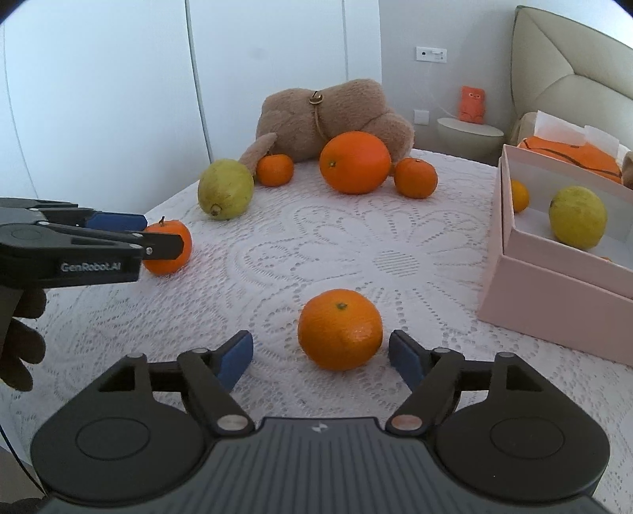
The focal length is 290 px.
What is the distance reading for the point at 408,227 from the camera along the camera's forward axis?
251 mm

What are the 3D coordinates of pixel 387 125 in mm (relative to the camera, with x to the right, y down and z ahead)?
(79, -161, 308)

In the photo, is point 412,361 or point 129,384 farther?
point 412,361

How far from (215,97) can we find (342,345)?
68.4cm

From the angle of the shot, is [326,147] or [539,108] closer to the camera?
[326,147]

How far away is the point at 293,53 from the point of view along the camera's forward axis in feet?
2.50

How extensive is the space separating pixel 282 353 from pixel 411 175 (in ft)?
0.71

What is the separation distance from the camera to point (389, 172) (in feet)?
1.04

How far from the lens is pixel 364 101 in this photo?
30.2 cm

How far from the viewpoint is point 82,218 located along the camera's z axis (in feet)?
0.53

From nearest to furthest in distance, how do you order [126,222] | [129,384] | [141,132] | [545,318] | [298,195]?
[129,384]
[545,318]
[126,222]
[298,195]
[141,132]

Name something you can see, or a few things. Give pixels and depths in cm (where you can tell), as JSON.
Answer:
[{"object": "lace-covered table", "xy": [356, 245]}, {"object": "tangerine", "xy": [519, 196], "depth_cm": 24.3}, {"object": "green pear", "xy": [578, 218]}, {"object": "pink box", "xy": [554, 293], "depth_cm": 12.4}]

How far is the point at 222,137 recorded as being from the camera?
2.155ft

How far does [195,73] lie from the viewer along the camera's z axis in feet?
1.70

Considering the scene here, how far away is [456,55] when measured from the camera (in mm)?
1120

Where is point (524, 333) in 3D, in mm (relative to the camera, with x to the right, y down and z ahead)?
(128, 42, 149)

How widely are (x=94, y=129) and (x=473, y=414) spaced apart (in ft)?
2.02

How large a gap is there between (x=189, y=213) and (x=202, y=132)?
41.5cm
